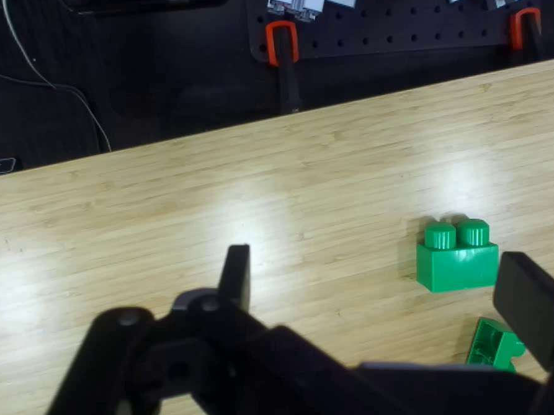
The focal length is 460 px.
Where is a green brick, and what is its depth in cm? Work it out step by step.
Pixel: (458, 252)
Opposite edges: (417, 259), (498, 251)
Span in the image = √((498 - 417)² + (259 - 251)²) = 81 px
Real span ≈ 7.1 cm
Depth = focal length · real span / span in the image = 460 · 7.1 / 81 = 40.3 cm
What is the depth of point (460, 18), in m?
1.125
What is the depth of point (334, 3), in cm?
108.0
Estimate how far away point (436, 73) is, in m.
1.153
